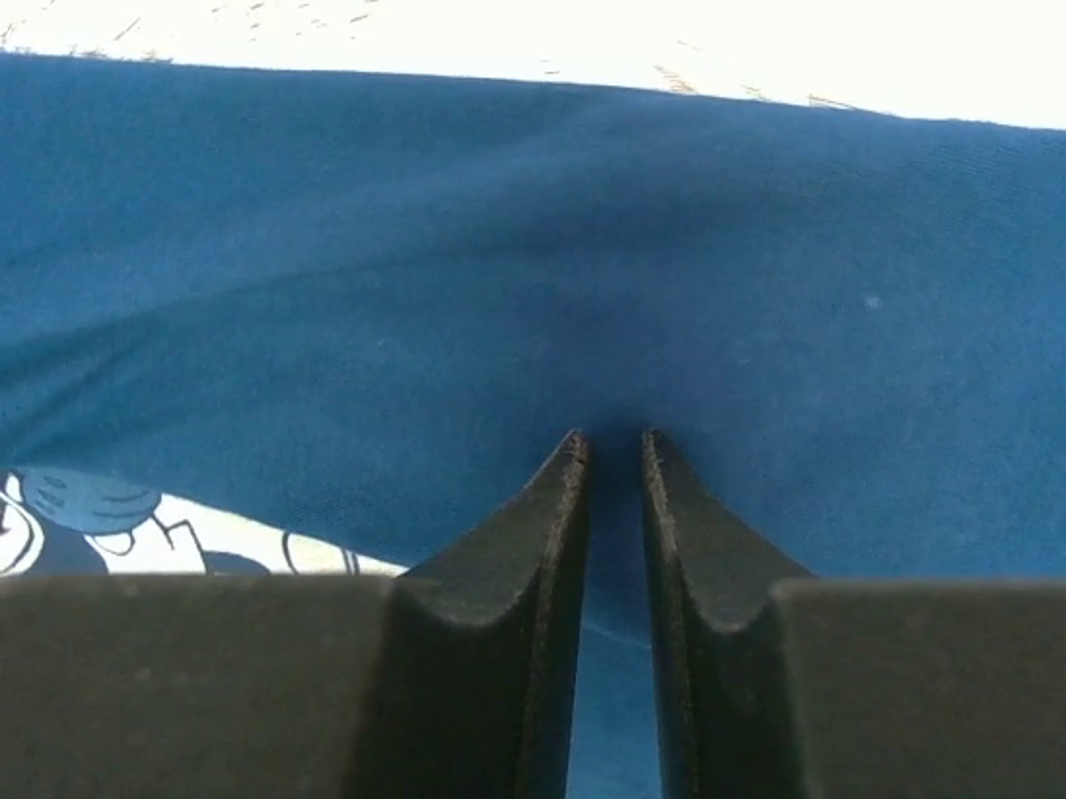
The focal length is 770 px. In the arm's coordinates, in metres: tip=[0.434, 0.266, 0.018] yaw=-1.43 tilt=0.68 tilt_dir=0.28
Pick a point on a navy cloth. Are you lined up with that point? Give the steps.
Navy cloth: pixel (817, 265)
Spot straight below the gripper: (616, 448)
Error right in the image ≈ 0.036 m
Error up in the image ≈ 0.036 m
Image right, in the arm's axes = (cos(yaw), sin(yaw)) = (cos(-1.43), sin(-1.43)) = (0.140, -0.990)
Image up, in the arm's axes = (-sin(yaw), cos(yaw)) = (0.990, 0.140)
Move = error right × image right + error up × image up = 0.036 × (0.140, -0.990) + 0.036 × (0.990, 0.140) = (0.041, -0.031) m
New position = tip + move = (0.434, 0.266) + (0.041, -0.031) = (0.475, 0.235) m
Length of the move = √(0.041² + (-0.031)²) = 0.051 m
Lined up (within 0.02 m)? 0.051 ≥ 0.02, so no
